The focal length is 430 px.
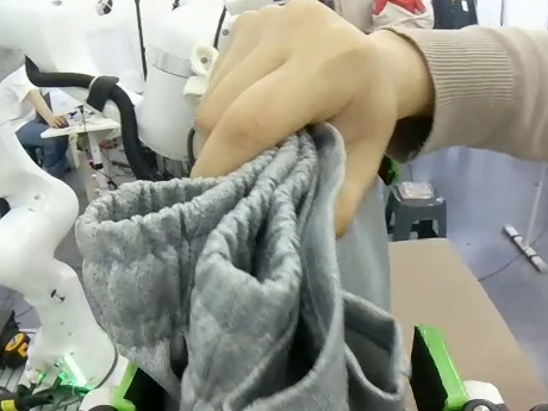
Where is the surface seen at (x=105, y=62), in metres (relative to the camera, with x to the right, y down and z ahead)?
(-0.984, -0.830, 2.298)

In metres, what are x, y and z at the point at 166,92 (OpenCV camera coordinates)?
(-0.106, -0.110, 0.405)

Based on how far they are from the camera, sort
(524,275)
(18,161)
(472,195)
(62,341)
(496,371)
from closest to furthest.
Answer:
(496,371)
(18,161)
(62,341)
(524,275)
(472,195)

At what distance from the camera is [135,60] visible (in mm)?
2303

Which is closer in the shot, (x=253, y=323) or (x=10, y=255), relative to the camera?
(x=253, y=323)

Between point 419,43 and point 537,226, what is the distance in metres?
2.805

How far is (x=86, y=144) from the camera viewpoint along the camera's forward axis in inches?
91.99

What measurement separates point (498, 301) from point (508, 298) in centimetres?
6.7

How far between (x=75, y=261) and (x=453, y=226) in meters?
2.343

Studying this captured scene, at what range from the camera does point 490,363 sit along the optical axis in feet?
1.978

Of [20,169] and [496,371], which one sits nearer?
[496,371]

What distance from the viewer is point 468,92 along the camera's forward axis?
0.694 ft

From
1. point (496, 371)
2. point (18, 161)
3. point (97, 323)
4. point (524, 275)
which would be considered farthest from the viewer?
point (524, 275)

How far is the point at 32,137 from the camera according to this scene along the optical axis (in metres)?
2.459

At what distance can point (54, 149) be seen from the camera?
8.226ft

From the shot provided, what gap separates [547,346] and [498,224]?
3.556 feet

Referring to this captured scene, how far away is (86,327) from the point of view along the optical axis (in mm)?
769

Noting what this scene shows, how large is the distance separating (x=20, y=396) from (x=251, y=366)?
2.631 ft

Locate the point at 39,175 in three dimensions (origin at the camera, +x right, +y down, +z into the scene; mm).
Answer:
(-417, -55, 694)

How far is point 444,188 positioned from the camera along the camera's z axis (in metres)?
3.053

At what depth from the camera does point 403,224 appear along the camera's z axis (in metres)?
2.103

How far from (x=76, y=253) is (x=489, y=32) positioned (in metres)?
2.676

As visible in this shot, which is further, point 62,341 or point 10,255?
point 62,341
